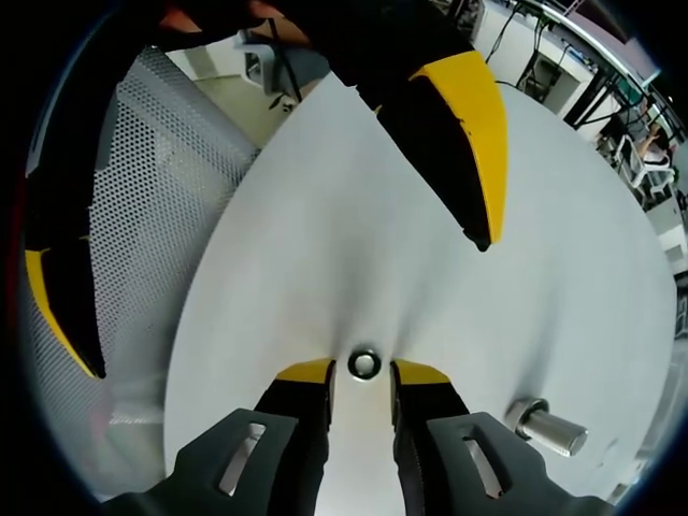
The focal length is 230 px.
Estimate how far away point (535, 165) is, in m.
0.154
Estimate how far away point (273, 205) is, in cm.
15.0
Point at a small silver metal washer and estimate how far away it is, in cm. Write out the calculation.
Location: (364, 364)
Opposite edges: (348, 364), (381, 364)
Size in pixels = 381 - 348 = 33 px
Real size ~ 1.9 cm
Depth = focal length * real size / size in pixels = 230 * 1.9 / 33 = 13.2 cm
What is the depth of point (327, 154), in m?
0.159
